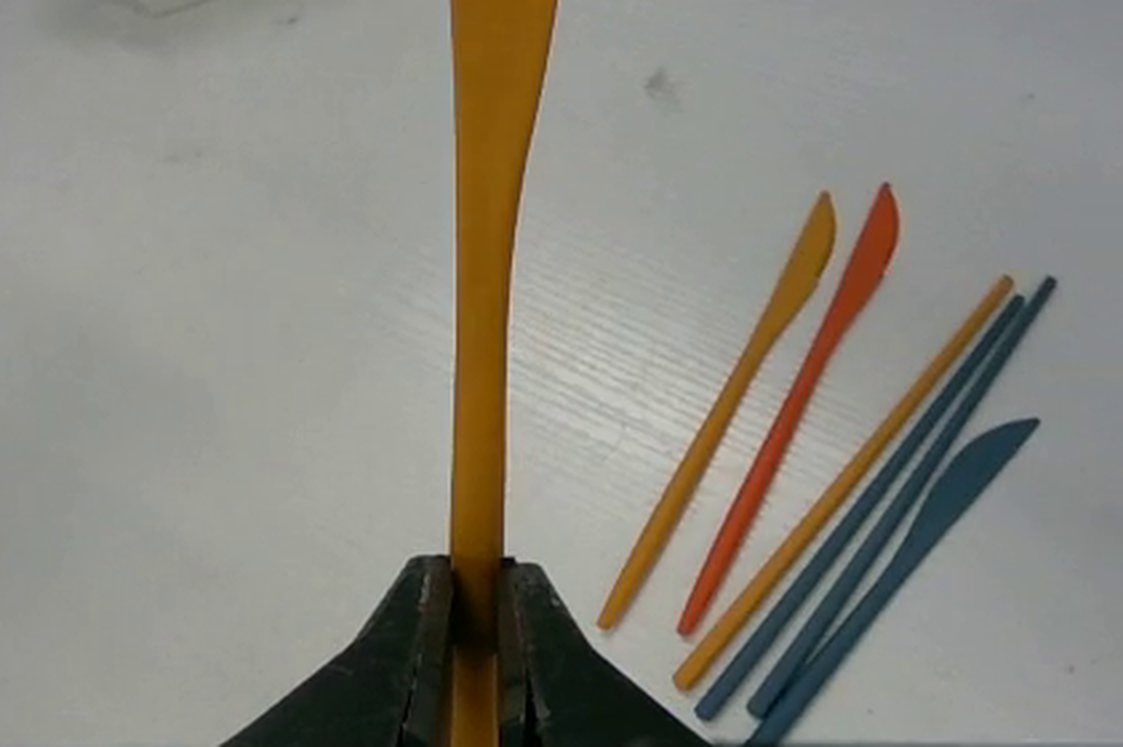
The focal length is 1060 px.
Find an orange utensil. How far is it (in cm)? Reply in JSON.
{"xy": [865, 268], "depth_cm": 38.9}
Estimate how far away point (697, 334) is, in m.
0.402
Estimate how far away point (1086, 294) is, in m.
0.364
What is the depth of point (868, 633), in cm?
35.1
